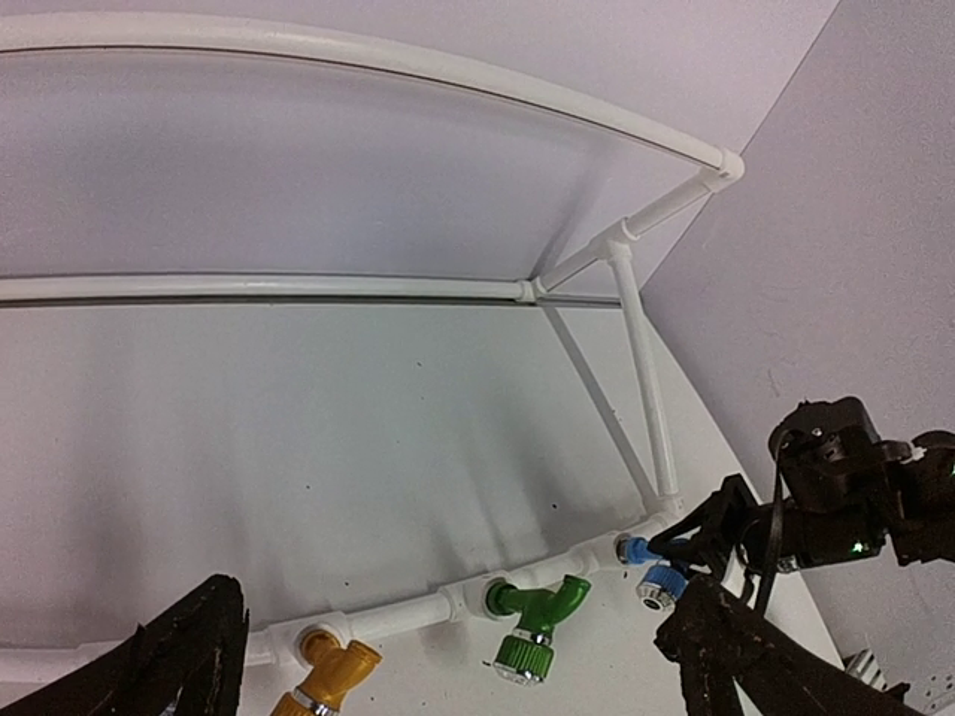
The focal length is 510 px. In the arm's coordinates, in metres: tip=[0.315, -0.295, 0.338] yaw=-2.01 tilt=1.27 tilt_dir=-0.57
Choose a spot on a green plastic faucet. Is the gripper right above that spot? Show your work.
Green plastic faucet: at (525, 655)
Spot straight below the gripper: (308, 693)
Offset right in the image ≈ 0.139 m
Offset up in the image ≈ 0.039 m
Image right, in the arm's axes = (cos(yaw), sin(yaw)) = (cos(-2.01), sin(-2.01)) = (-0.425, -0.905)
Image up, in the arm's axes = (-sin(yaw), cos(yaw)) = (0.905, -0.425)
Move = offset right · image right + offset up · image up = 0.139 · (-0.425, -0.905) + 0.039 · (0.905, -0.425) = (-0.024, -0.142) m
Target = tip + move = (0.315, -0.295) + (-0.024, -0.142) = (0.291, -0.437) m
Length of the move = √((-0.024)² + (-0.142)²) = 0.144 m
Lined up (within 0.02 m)? 0.144 ≥ 0.02, so no
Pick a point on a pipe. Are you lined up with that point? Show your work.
Pipe: at (111, 26)
Spot straight below the gripper: (308, 693)
Offset right in the image ≈ -0.214 m
Offset up in the image ≈ 0.224 m
Image right, in the arm's axes = (cos(yaw), sin(yaw)) = (cos(-2.01), sin(-2.01)) = (-0.425, -0.905)
Image up, in the arm's axes = (-sin(yaw), cos(yaw)) = (0.905, -0.425)
Move = offset right · image right + offset up · image up = -0.214 · (-0.425, -0.905) + 0.224 · (0.905, -0.425) = (0.294, 0.098) m
Target = tip + move = (0.315, -0.295) + (0.294, 0.098) = (0.609, -0.197) m
Length of the move = √(0.294² + 0.098²) = 0.310 m
Lined up (within 0.02 m)? 0.310 ≥ 0.02, so no
